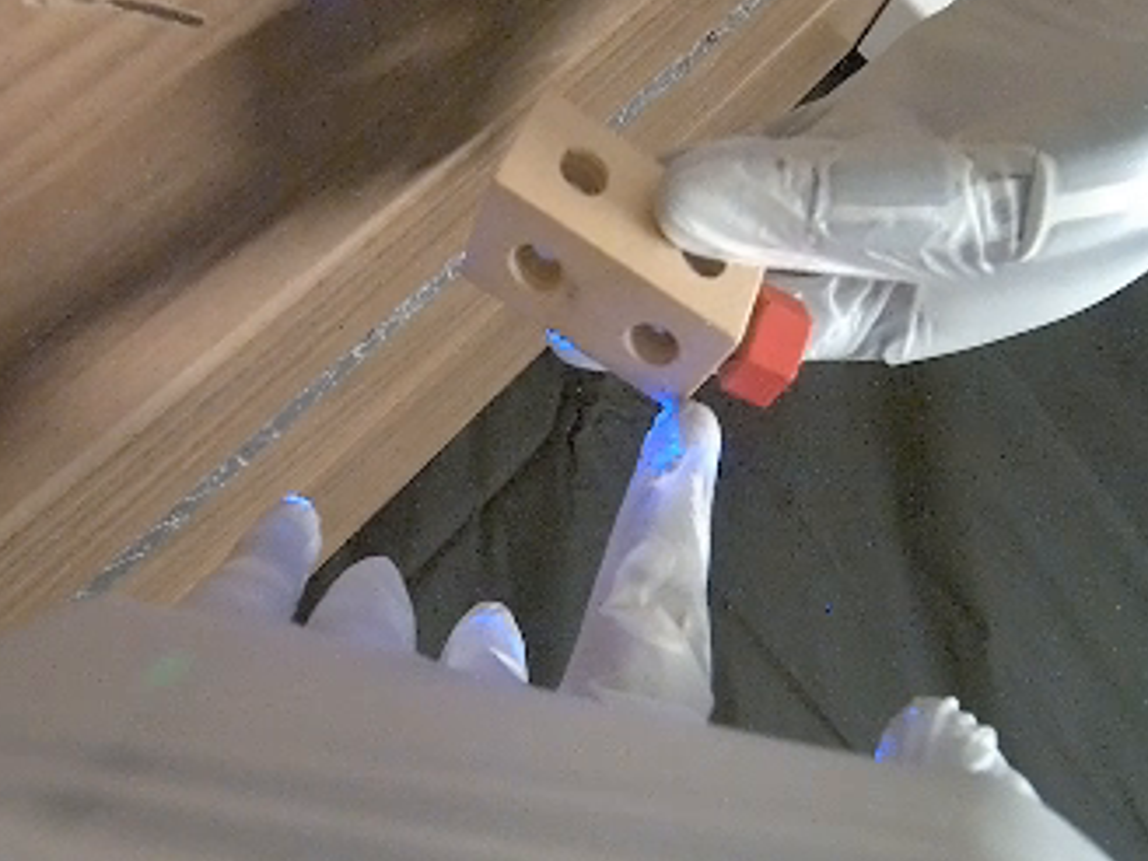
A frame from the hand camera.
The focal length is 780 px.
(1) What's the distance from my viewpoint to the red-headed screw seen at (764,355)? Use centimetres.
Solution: around 16.8 centimetres
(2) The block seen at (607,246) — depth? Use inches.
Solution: around 6.1 inches
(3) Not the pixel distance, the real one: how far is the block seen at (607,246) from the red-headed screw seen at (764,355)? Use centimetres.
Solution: around 4.1 centimetres
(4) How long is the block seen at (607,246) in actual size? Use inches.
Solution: around 2.3 inches
